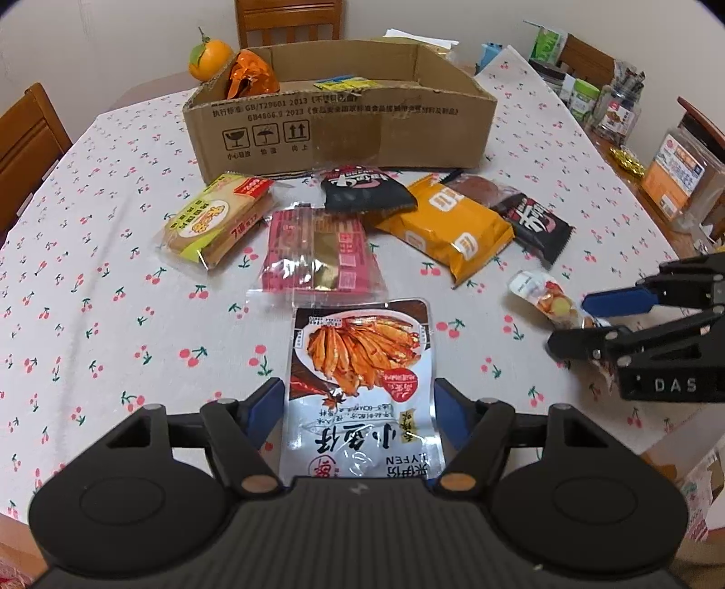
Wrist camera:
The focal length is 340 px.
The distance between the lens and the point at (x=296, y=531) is 46 mm.
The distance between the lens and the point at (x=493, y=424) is 83 mm.
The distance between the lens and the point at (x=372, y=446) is 140 mm.
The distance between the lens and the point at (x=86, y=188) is 268 mm.
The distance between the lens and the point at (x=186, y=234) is 195 mm.
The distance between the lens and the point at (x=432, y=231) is 203 mm.
